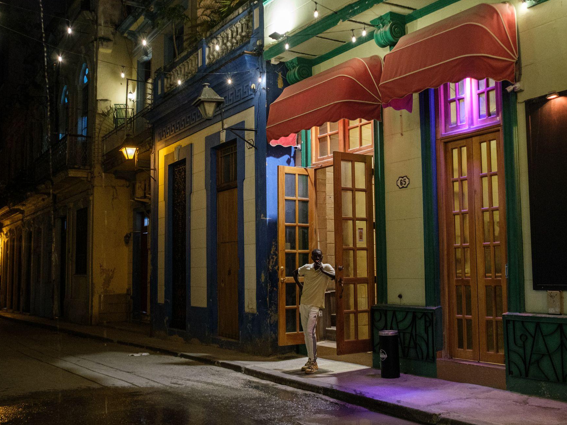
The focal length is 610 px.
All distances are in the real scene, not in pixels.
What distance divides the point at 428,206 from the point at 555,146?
82.5 inches

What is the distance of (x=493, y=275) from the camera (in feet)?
25.9

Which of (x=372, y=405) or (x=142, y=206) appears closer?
(x=372, y=405)

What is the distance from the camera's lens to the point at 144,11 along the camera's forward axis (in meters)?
18.2

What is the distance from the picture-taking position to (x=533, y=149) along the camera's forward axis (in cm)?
709

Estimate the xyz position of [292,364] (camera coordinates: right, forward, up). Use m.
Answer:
(0.15, 10.19, -2.55)

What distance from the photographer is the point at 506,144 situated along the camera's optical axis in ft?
24.6

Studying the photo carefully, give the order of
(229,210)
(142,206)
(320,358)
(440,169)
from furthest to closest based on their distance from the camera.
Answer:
1. (142,206)
2. (229,210)
3. (320,358)
4. (440,169)

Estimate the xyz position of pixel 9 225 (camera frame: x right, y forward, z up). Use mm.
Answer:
(-14156, 31619, -661)

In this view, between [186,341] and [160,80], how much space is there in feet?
21.8

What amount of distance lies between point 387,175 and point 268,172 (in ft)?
9.43

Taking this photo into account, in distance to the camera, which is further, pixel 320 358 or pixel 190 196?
pixel 190 196

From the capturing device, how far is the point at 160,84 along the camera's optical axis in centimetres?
1570

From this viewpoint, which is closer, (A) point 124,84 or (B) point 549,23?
(B) point 549,23

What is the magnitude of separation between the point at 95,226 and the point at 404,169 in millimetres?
13408

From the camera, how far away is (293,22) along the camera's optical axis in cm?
1089

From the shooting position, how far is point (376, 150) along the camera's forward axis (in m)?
9.57

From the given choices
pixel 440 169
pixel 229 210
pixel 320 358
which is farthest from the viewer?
pixel 229 210

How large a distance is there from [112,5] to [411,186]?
1548 cm

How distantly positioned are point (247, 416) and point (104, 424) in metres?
1.49

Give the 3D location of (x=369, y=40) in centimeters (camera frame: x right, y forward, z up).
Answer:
(141, 992, 282)

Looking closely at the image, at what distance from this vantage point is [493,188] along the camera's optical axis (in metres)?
7.95

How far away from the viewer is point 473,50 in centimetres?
710
